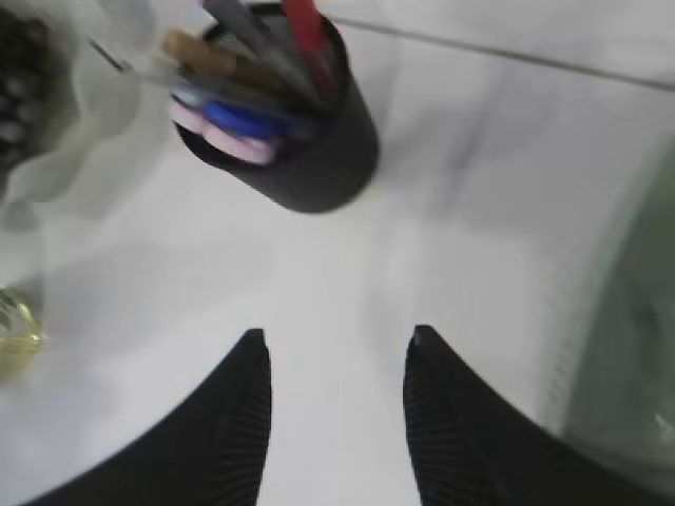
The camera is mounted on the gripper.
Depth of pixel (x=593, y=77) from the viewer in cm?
29.2cm
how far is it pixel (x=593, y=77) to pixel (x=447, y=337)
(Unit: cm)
16.7cm
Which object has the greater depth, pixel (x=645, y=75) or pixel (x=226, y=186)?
pixel (x=226, y=186)
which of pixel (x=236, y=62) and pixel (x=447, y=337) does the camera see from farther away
pixel (x=447, y=337)
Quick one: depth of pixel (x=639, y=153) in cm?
27.8cm
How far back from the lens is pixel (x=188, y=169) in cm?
34.9cm
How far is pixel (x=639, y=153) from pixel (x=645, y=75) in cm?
4.5cm
